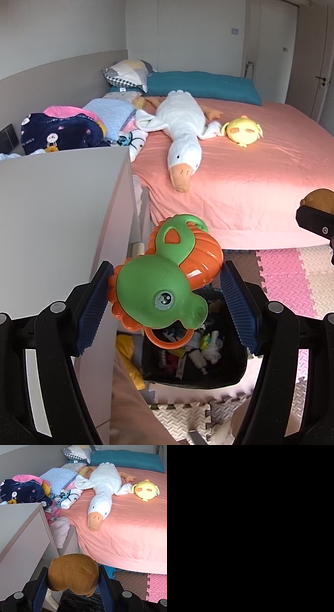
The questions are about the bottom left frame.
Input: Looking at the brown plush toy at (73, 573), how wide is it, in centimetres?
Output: My estimate is 4.1 cm.
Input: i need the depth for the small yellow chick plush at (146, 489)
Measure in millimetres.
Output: Depth: 837 mm.
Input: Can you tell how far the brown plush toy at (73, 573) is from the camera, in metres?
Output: I'd estimate 0.094 m.
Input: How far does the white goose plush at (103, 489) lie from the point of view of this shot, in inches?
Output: Depth: 33.9 in.
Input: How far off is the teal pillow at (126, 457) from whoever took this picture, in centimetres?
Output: About 145.9 cm from the camera.
